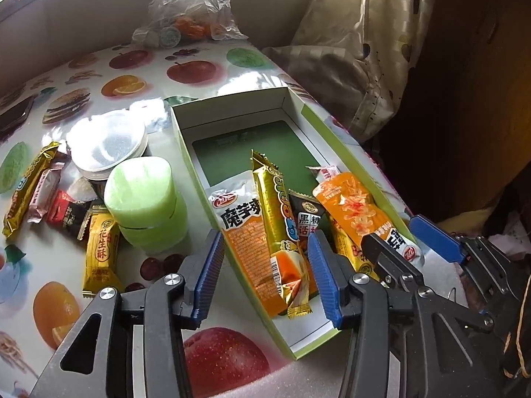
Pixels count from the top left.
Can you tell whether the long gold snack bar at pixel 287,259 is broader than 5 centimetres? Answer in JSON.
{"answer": false}
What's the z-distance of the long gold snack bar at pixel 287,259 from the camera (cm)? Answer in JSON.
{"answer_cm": 14.6}
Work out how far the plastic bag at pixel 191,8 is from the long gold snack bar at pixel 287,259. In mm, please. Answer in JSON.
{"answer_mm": 441}
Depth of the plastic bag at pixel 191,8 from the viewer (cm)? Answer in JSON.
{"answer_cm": 32.1}
